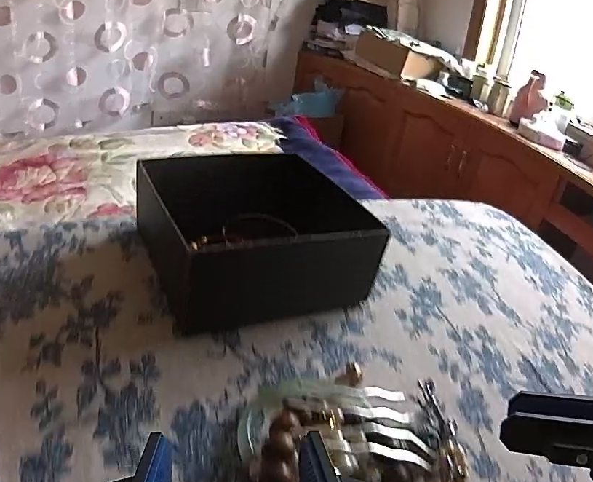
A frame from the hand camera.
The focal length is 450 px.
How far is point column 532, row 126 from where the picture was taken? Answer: It's about 133.3 centimeters away.
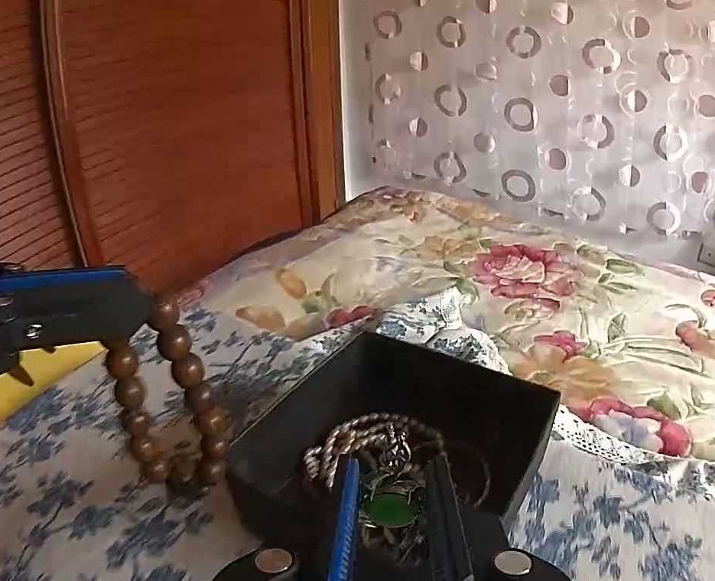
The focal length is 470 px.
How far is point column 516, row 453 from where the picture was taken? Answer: It's about 23.5 centimeters away.
